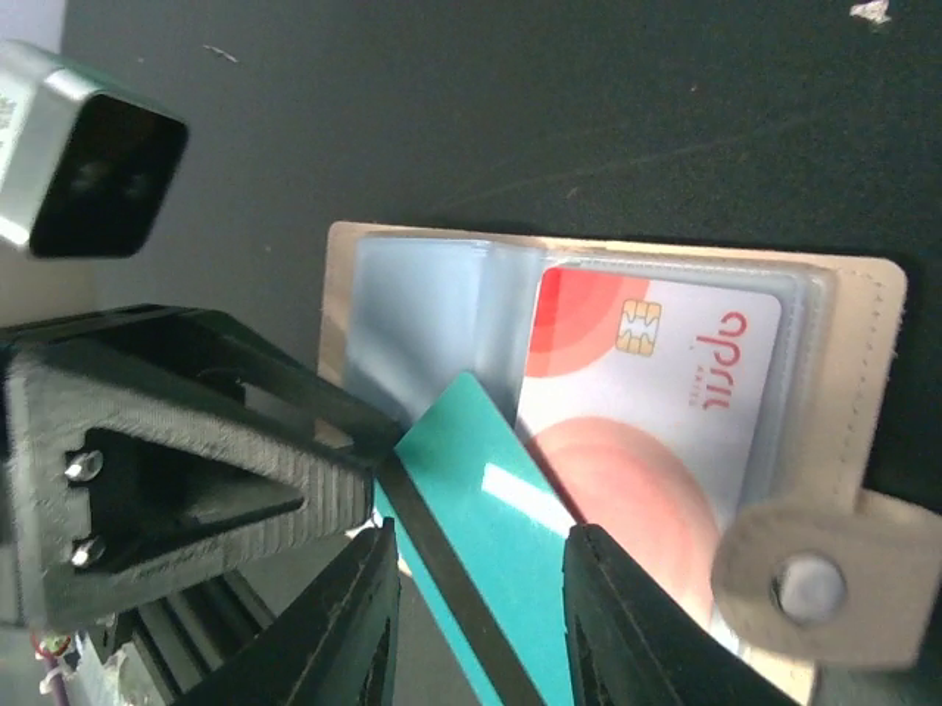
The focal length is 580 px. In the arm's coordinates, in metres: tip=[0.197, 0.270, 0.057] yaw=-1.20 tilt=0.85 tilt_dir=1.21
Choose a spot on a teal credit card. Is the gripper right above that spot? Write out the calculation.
Teal credit card: at (502, 518)
Spot straight below the gripper: (606, 514)
Error right in the image ~ -0.027 m
Error up in the image ~ -0.003 m
Image right, in the arm's axes = (cos(yaw), sin(yaw)) = (cos(-1.20), sin(-1.20)) = (0.362, -0.932)
Image up, in the arm's axes = (-sin(yaw), cos(yaw)) = (0.932, 0.362)
Move = error right * image right + error up * image up = -0.027 * (0.362, -0.932) + (-0.003) * (0.932, 0.362) = (-0.013, 0.024) m
Target = tip + move = (0.197, 0.270) + (-0.013, 0.024) = (0.184, 0.294) m
Length of the move = sqrt((-0.013)**2 + 0.024**2) = 0.027 m
Lined up (within 0.02 m)? 0.027 >= 0.02, so no
